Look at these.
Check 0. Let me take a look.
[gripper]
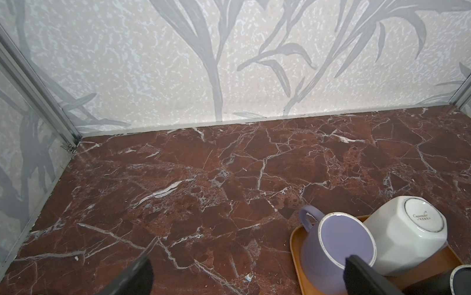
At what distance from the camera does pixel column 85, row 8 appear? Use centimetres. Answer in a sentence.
Pixel column 85, row 8 sits about 40 cm away.
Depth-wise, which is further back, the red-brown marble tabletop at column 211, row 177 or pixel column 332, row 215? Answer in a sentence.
The red-brown marble tabletop at column 211, row 177 is more distant.
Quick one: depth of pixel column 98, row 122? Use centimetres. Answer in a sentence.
The depth is 56 cm.
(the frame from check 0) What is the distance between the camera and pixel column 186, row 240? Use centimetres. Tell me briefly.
34 cm, roughly.
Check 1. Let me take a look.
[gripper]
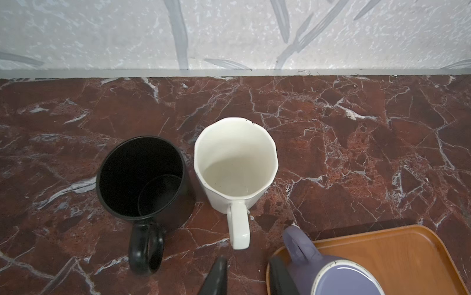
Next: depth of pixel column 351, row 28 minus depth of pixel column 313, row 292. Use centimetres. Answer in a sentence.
Depth difference is 23 cm.
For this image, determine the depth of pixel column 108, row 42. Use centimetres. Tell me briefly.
37 cm.
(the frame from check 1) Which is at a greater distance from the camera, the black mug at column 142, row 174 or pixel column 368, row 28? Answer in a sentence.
Pixel column 368, row 28 is the farther one.
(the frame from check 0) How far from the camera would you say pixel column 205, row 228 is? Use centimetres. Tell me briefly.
Maybe 36 cm.
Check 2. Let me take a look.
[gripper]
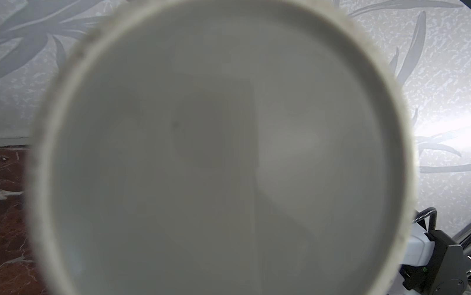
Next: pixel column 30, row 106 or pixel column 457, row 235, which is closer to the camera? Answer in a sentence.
Pretty sure it's pixel column 30, row 106.
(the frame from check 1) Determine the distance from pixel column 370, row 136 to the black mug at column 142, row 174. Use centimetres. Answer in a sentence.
They're about 39 cm apart.
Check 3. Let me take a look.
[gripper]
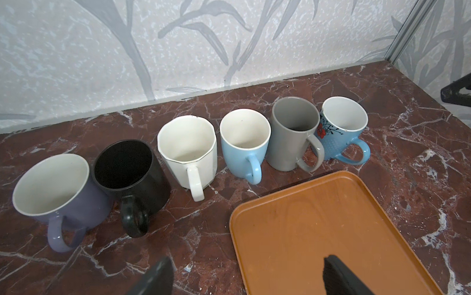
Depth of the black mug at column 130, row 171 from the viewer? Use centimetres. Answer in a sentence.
The black mug at column 130, row 171 sits about 35 cm away.
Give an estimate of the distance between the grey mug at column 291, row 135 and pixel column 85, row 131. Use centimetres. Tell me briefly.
About 43 cm.
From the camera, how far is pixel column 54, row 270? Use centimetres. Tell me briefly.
Estimated at 30 cm.
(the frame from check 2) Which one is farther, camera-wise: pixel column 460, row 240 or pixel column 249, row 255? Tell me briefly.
Probably pixel column 460, row 240.
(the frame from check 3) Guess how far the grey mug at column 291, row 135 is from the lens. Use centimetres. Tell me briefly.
Somewhere near 31 cm.
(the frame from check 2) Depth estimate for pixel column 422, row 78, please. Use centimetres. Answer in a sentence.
It's about 57 cm away.
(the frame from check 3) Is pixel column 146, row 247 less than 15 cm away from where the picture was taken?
No
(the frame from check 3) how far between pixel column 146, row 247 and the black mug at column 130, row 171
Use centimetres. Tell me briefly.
Estimated: 12 cm.
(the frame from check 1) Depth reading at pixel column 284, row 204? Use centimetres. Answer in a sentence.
I'd estimate 29 cm.
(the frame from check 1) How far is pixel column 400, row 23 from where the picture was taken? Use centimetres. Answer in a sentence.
The camera is 39 cm from pixel column 400, row 23.
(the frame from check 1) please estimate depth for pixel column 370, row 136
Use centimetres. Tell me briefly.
36 cm from the camera.
